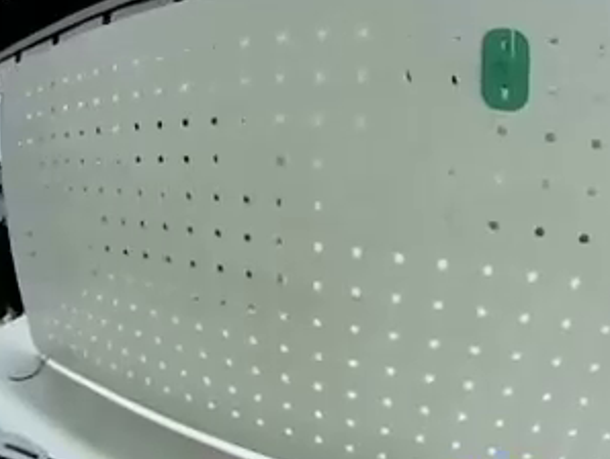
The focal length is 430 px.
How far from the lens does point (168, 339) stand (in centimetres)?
34.8

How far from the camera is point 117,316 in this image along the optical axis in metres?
0.374

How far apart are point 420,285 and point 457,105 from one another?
10.4 centimetres

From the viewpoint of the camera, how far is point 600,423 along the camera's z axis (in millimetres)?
207

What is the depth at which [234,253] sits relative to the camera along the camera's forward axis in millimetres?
295

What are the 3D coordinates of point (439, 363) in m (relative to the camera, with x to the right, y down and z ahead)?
(0.082, 0.082, 0.248)

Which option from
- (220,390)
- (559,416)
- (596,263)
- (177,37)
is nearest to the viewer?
(596,263)

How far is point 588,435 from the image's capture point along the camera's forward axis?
21.2 cm

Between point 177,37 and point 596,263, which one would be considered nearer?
point 596,263

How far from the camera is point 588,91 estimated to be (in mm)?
179

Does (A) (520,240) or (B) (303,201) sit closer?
(A) (520,240)

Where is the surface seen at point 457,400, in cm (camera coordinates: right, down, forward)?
(9.6, 10.9, 24.8)

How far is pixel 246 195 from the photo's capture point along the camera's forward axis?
0.280 metres

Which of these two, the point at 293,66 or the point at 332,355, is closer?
the point at 293,66

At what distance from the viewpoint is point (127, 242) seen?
1.125 ft

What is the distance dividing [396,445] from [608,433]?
0.151 m

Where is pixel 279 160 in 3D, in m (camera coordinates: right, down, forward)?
(-0.016, -0.043, 0.267)

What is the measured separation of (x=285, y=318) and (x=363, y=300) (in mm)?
59

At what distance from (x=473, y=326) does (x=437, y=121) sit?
0.119 m

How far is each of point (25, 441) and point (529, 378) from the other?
1.135 ft

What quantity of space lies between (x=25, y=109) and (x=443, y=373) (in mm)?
466

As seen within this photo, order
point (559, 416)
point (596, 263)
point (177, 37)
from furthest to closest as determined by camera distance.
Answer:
point (177, 37) → point (559, 416) → point (596, 263)

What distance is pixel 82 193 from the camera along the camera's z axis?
0.358m
